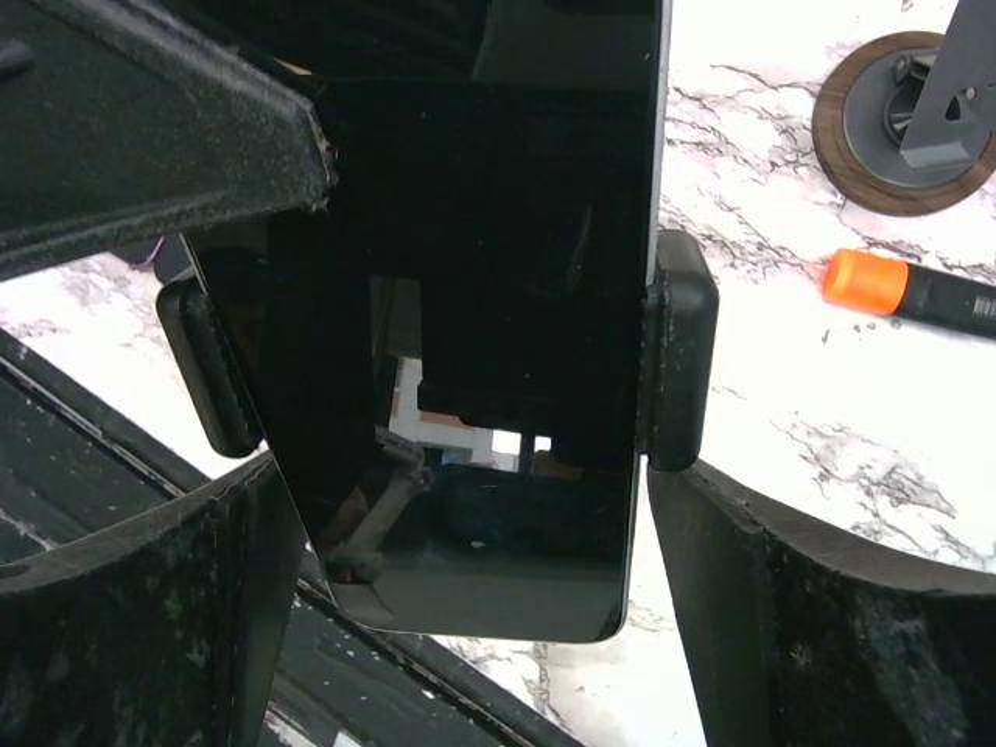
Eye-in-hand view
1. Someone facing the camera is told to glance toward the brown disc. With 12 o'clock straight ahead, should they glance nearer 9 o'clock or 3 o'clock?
9 o'clock
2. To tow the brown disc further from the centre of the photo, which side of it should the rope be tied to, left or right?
right
